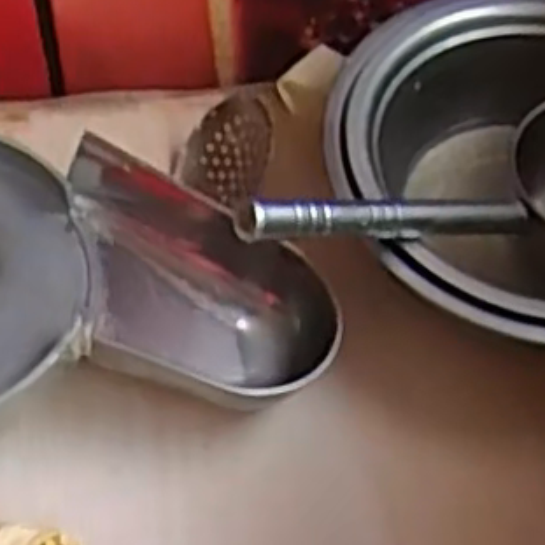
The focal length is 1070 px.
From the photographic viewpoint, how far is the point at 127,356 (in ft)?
2.208

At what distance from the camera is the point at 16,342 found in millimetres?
711

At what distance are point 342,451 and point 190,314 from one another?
14.8 cm

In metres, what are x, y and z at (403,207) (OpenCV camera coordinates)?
(0.085, -0.041, 0.692)

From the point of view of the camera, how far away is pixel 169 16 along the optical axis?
925mm

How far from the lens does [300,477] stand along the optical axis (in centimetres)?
73.0

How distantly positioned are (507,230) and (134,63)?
39.0 cm

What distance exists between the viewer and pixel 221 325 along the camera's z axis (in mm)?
770

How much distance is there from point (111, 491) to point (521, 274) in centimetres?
32.9

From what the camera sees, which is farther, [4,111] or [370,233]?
[4,111]

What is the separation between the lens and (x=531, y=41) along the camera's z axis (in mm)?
860

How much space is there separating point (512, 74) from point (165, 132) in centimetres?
28.5

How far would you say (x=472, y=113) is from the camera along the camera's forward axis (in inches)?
35.12

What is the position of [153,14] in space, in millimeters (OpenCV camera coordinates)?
(-99, -214, 924)

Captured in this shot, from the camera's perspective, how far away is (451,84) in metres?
0.871

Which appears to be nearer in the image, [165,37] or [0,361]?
[0,361]

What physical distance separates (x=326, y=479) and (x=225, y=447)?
0.074 meters

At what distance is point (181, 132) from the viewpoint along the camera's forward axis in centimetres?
87.8

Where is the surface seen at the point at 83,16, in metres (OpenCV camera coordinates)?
(-0.159, -0.214, 0.931)

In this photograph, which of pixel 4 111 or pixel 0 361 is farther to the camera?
pixel 4 111

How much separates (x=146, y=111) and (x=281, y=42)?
0.135m
